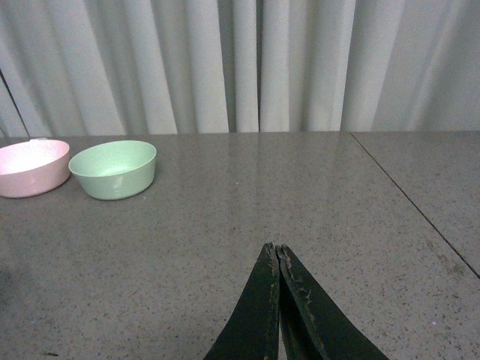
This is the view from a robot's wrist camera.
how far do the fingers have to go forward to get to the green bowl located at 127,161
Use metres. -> about 0.356 metres
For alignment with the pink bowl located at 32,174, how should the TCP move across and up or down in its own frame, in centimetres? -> 28.5 centimetres to the left / 11.7 centimetres down
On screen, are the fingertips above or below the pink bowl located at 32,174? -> below
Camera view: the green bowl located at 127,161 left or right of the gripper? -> left
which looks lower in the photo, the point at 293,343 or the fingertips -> the point at 293,343
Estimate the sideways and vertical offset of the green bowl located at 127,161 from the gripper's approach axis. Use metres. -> 0.191 metres to the left / 0.140 metres down
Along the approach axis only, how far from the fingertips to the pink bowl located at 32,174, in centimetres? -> about 26.9 centimetres
